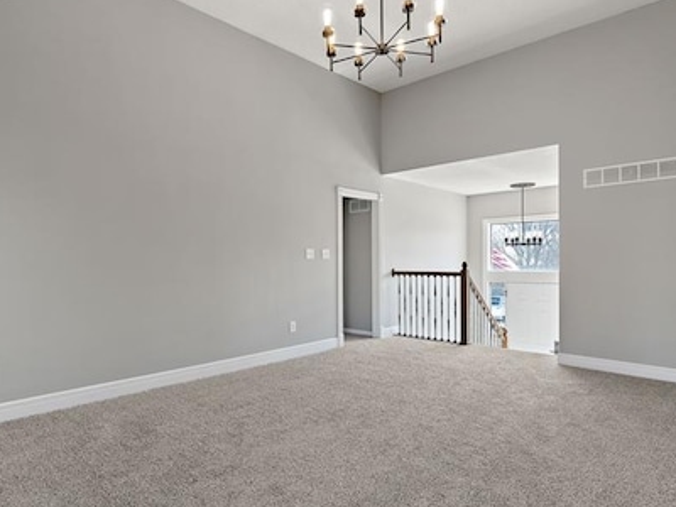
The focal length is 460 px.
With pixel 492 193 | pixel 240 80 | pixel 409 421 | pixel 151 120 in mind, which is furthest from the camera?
pixel 492 193

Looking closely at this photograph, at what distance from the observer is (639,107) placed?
4.78 meters

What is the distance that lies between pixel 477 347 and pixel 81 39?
5.48 metres

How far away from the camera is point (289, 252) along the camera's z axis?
18.4 ft

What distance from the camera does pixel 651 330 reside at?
469 cm

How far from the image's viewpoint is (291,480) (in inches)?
97.2

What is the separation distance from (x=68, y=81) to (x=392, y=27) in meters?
3.20

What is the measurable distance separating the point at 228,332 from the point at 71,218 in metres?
1.91

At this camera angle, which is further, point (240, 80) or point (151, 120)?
point (240, 80)

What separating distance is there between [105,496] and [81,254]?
2149 millimetres

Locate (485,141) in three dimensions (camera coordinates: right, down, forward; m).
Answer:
(1.84, -1.40, 5.91)

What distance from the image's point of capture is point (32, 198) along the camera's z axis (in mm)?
3522

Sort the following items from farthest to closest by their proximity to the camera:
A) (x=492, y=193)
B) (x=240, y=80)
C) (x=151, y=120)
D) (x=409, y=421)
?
(x=492, y=193), (x=240, y=80), (x=151, y=120), (x=409, y=421)

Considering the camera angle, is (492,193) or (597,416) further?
(492,193)

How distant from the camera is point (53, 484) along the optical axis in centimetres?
241

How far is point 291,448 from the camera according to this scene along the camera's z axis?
2.89 meters

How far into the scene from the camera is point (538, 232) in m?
8.91

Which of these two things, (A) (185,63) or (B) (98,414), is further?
(A) (185,63)

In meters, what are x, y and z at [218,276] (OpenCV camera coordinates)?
(-1.26, 0.24, 4.82)

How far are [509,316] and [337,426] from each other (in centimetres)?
686

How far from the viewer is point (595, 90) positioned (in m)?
5.06

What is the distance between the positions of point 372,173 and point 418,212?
1423mm

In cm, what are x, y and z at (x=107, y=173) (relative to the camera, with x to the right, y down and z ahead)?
(-201, -69, 396)
